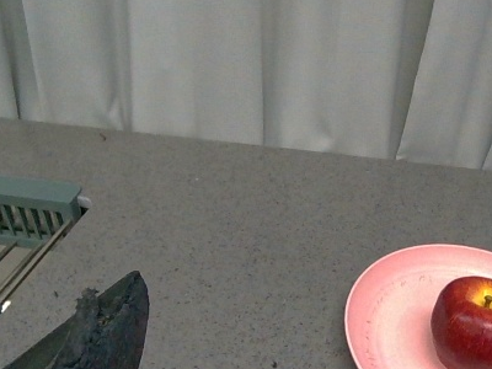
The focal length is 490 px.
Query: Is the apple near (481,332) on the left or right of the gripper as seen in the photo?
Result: right
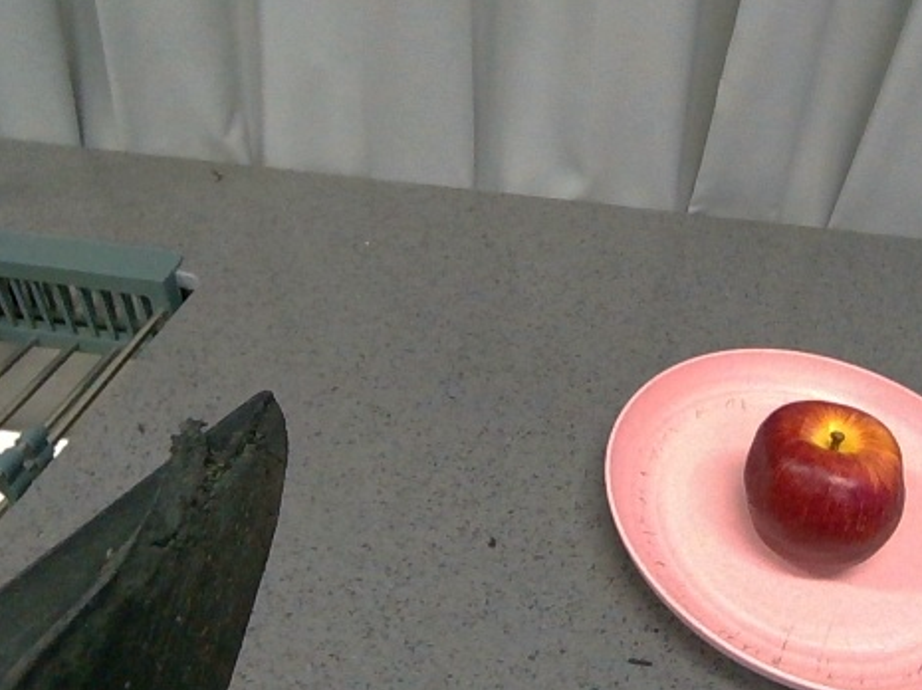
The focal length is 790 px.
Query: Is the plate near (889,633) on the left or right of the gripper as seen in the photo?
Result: right
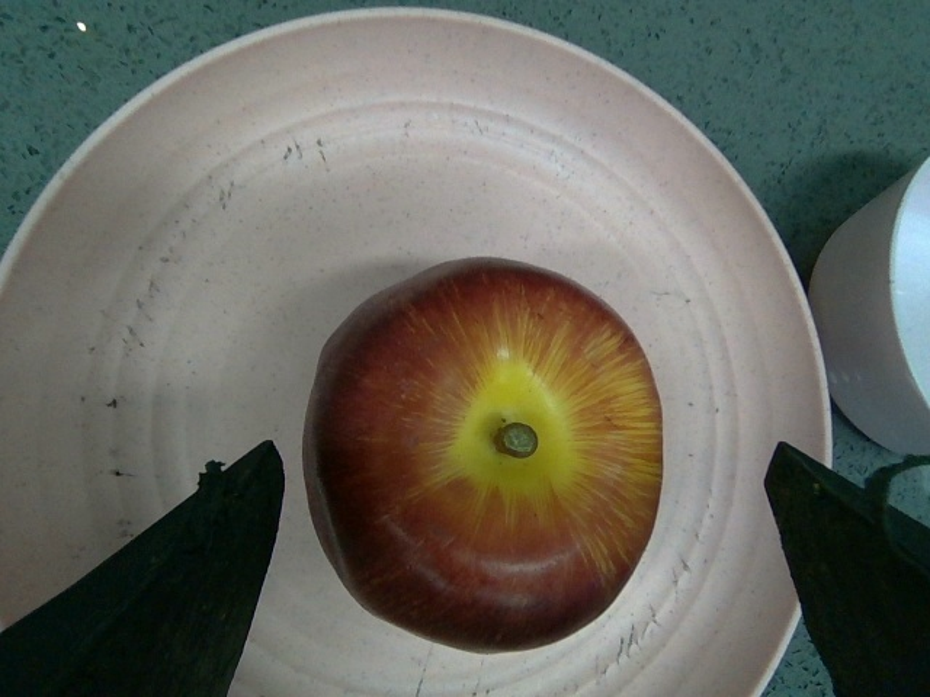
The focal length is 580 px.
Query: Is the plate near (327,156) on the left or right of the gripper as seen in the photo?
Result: left
